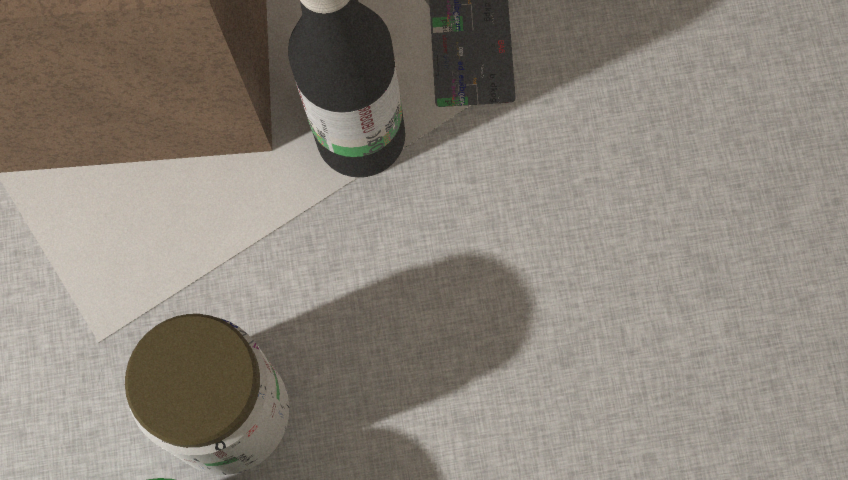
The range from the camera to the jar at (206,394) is 0.75 m.
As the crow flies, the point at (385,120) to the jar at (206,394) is 0.20 m.
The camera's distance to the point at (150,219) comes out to 0.90 m.
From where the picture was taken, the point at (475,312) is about 0.88 m away.
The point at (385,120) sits 0.83 m from the camera.
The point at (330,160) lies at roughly 0.89 m from the camera.
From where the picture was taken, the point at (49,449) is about 0.86 m away.
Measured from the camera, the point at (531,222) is 0.89 m away.
